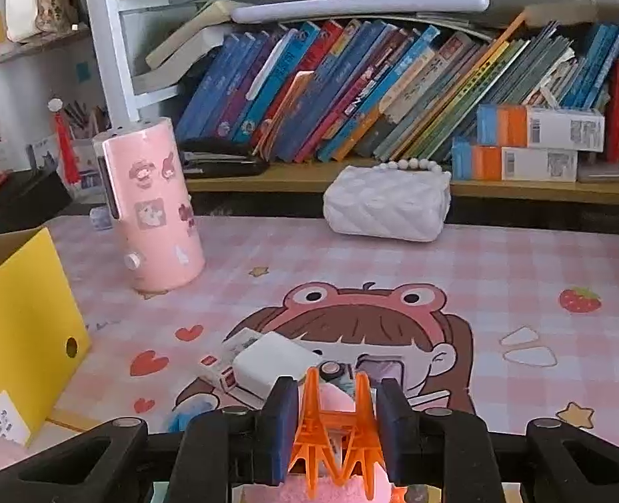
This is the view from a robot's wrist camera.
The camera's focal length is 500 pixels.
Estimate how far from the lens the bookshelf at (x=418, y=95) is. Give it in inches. 22.7
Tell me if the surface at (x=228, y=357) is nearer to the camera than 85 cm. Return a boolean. true
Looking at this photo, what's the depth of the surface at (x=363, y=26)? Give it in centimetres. 55.6
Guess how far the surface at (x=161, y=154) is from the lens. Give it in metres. 0.438
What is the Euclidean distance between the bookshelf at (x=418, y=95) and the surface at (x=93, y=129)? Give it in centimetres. 62.4
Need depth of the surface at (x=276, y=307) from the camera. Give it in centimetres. 42.6
